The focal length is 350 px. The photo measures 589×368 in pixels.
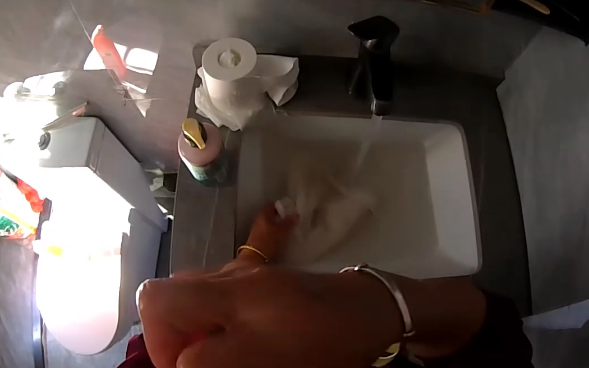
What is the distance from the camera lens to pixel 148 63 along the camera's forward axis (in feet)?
3.759

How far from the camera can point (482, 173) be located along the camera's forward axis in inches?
22.09

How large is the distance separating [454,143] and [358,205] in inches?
9.61

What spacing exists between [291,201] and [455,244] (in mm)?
305

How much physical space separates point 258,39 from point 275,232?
31.3 cm

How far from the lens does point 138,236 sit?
1.074 meters

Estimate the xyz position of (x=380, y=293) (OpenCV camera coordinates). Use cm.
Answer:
(4.6, 6.0, 17.8)

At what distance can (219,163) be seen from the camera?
0.479 m

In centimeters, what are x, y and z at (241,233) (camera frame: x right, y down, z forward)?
(-8.2, 7.6, 52.7)

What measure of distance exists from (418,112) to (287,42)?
0.907 feet

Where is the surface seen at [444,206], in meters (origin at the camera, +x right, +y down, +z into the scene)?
(0.288, 0.046, 0.626)

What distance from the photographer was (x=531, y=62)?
48.4 cm

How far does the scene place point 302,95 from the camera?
592 mm

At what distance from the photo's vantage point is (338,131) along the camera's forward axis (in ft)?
2.275

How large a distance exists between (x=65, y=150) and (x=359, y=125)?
2.345 ft

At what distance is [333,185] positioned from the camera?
66.2 centimetres

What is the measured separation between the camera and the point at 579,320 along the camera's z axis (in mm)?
347
